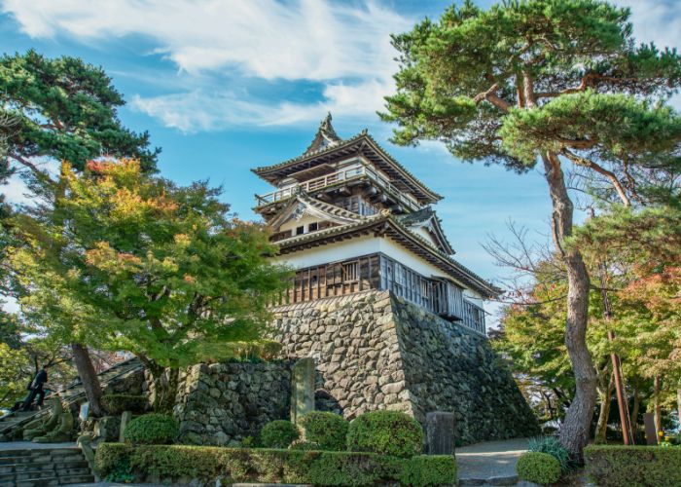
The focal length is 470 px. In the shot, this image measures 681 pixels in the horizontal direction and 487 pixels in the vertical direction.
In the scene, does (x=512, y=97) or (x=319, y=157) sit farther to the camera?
(x=319, y=157)

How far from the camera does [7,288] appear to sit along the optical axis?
16.4 metres

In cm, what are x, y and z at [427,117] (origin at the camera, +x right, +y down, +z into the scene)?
(242, -349, 1317)

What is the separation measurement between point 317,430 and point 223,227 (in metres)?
6.27

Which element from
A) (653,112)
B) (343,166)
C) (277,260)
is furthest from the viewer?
(343,166)

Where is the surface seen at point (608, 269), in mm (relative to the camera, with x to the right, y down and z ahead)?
(8510, 819, 15078)

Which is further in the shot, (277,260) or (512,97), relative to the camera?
(277,260)

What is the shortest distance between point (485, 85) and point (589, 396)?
8470 mm

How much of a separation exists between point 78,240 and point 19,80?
26.4 ft

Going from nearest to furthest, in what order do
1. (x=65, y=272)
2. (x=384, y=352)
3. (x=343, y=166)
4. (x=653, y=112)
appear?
(x=653, y=112), (x=65, y=272), (x=384, y=352), (x=343, y=166)

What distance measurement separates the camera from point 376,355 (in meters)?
16.5

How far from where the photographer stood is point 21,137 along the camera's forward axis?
16.5 metres

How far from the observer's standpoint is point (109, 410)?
15094 millimetres

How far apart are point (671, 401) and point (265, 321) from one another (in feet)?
52.3

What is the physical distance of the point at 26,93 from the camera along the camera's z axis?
16750mm

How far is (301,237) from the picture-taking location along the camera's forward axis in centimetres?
1964

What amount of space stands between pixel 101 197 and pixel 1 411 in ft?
42.6

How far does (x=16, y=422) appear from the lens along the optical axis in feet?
49.8

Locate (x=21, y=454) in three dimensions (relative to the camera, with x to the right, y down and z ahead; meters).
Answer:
(-7.70, 5.09, 11.48)

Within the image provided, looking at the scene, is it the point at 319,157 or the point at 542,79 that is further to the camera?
the point at 319,157

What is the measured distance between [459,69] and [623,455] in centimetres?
952

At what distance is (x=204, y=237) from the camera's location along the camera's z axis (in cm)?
1316

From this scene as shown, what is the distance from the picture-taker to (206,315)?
1938 cm
